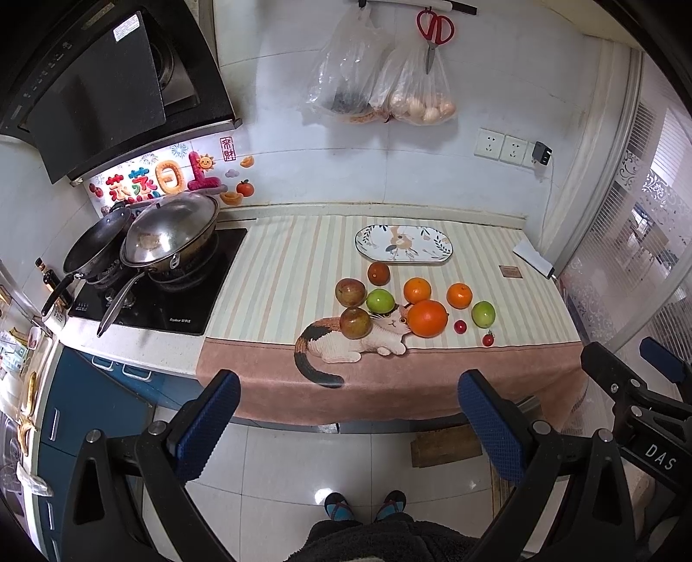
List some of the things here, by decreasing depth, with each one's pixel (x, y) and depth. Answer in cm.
1. white patterned tray: [400, 244], 73.9 cm
2. brown round fruit: [378, 273], 62.0 cm
3. black gas stove: [179, 308], 59.7 cm
4. large orange fruit: [415, 290], 58.7 cm
5. large orange fruit: [459, 295], 57.9 cm
6. brown round fruit: [349, 292], 57.2 cm
7. green fruit: [379, 301], 57.1 cm
8. black power adapter: [541, 153], 55.4 cm
9. green fruit: [483, 314], 54.2 cm
10. brown round fruit: [355, 323], 52.4 cm
11. silver wok lid: [164, 227], 52.3 cm
12. large orange fruit: [426, 318], 52.2 cm
13. clear plastic bag: [418, 97], 47.6 cm

